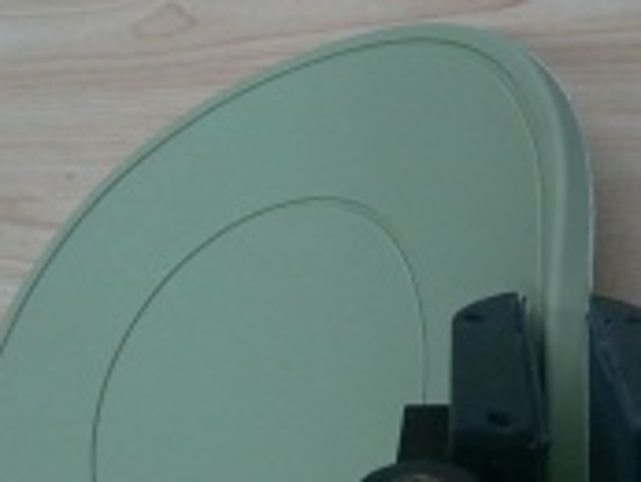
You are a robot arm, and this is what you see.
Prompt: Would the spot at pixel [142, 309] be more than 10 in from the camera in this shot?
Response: No

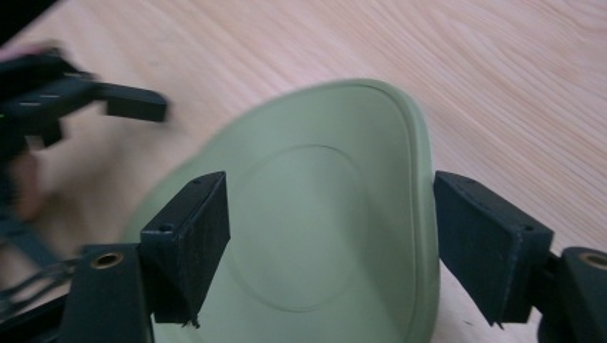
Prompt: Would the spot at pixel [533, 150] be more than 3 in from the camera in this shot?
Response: Yes

